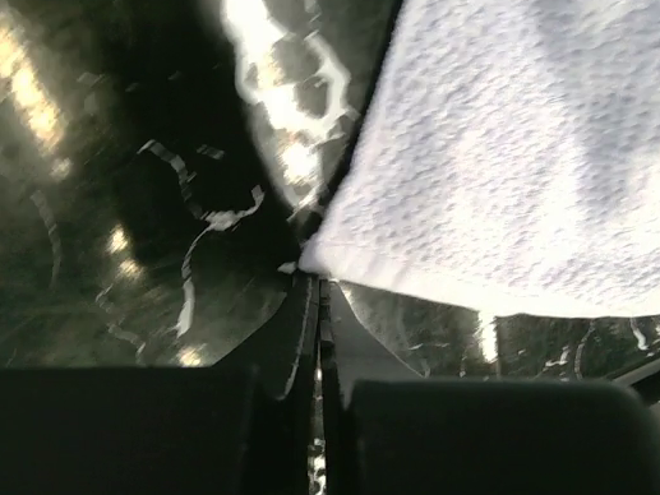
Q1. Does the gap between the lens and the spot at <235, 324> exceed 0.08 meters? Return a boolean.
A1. true

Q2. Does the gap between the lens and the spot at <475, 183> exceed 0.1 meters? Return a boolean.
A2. true

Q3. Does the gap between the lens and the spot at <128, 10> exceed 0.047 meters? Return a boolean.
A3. true

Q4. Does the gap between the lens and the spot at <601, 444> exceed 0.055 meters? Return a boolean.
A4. false

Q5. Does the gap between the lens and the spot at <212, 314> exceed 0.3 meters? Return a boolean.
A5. false

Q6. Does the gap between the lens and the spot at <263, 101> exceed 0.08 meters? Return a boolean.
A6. true

